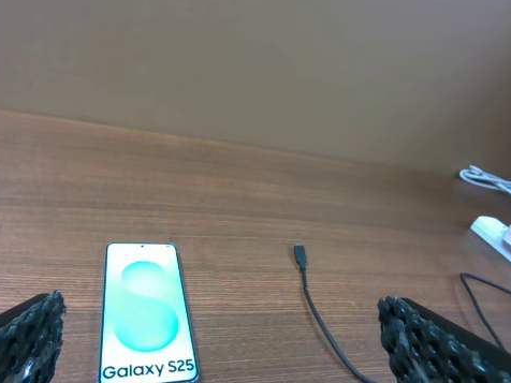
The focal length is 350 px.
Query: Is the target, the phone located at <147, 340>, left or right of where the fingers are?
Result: The phone located at <147, 340>? left.
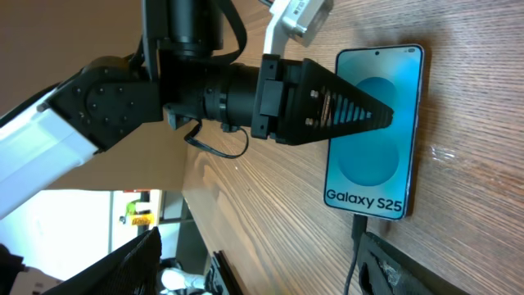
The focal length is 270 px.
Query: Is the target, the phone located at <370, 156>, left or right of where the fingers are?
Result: The phone located at <370, 156>? right.
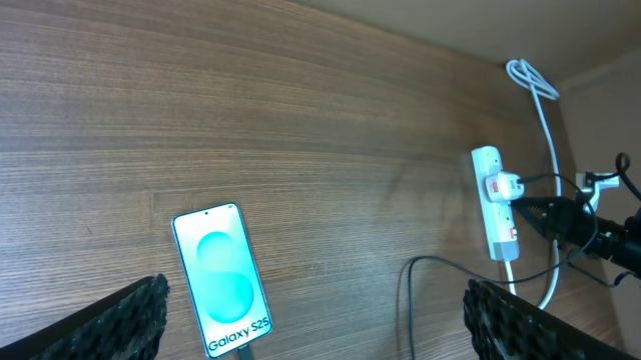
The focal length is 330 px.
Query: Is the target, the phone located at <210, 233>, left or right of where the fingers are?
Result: The phone located at <210, 233>? left.
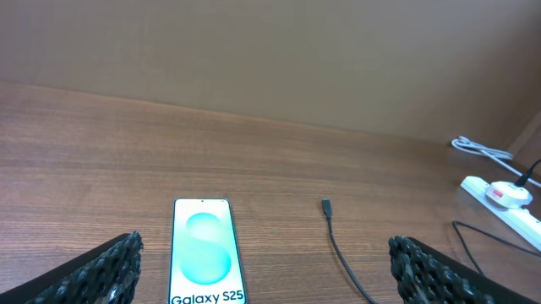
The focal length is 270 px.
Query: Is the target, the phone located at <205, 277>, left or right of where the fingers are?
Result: The phone located at <205, 277>? left.
